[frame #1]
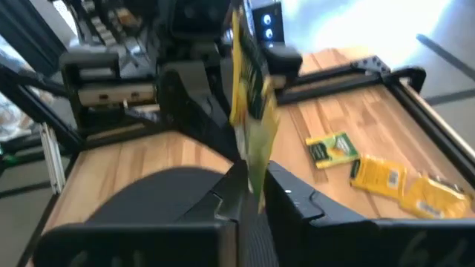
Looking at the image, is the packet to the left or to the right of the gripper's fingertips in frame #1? Right
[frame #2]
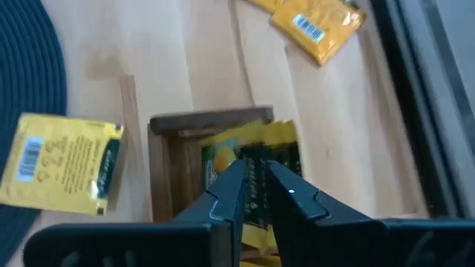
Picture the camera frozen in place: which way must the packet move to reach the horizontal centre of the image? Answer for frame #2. Right
